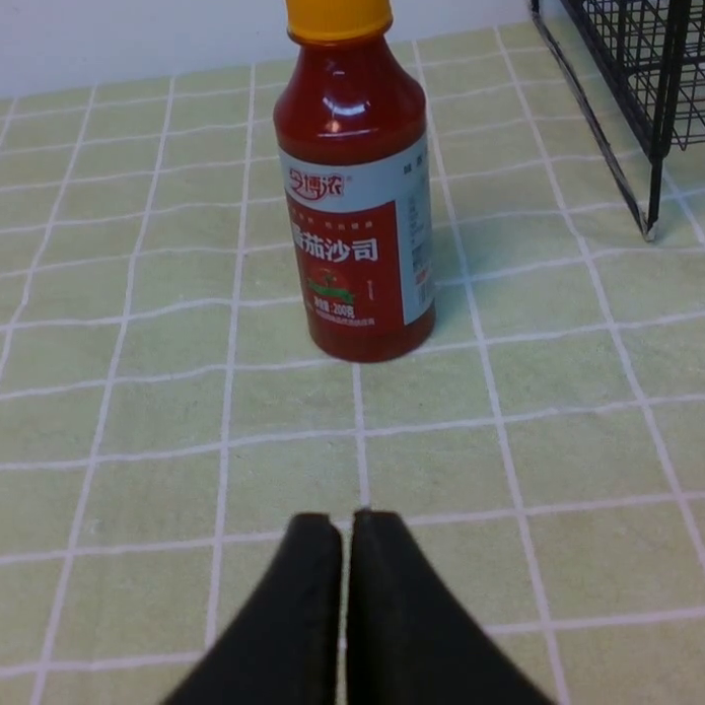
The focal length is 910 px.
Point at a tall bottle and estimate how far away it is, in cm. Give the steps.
Pixel: (349, 108)
Edges: (283, 171), (429, 161)
Size in pixels = sqrt((429 - 283)^2 + (171 - 161)^2) = 146 px
Actual size: about 4.9 cm
Depth = focal length * actual size / size in pixels = 910 * 4.9 / 146 = 30.5 cm
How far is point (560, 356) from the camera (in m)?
0.337
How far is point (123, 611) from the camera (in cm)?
27.9
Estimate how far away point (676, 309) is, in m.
0.348
